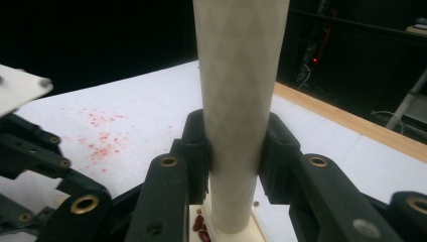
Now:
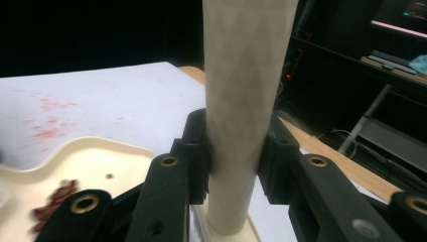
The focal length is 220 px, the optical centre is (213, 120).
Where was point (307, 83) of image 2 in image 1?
[337, 64]
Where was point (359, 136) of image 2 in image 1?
[404, 116]
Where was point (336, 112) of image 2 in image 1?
[375, 92]
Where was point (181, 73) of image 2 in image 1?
hidden
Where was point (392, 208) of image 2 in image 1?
on the gripper
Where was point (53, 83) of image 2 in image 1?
[96, 96]
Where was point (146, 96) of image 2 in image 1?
[190, 99]
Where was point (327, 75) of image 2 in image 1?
[361, 53]
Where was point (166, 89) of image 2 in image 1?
hidden
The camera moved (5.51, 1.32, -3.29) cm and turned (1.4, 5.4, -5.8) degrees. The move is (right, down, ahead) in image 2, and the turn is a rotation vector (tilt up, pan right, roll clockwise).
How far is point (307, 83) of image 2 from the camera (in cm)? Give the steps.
Match in image 1: (337, 64)
Lens distortion: small
With the camera's turn undone = (337, 64) rotated by (-1.4, -5.4, 5.8) degrees = (315, 83)
Shift in x = 315 - 307 = 8 px, too small to triangulate
Depth ≈ 183.5 cm
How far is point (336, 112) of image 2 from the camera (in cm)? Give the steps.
Match in image 1: (375, 92)
Lens distortion: small
With the camera's turn undone = (375, 92) rotated by (-1.4, -5.4, 5.8) degrees = (346, 113)
Shift in x = 346 - 336 = 10 px
Pixels from centre = 346 - 213 = 133 px
Depth = (focal length * move right - pixels from centre * move ahead) / shift = (220 * 5.51 - 133 * (-3.29)) / 10 = (1212.2 - (-437.57)) / 10 = 1649.77 / 10 = 165.0 cm
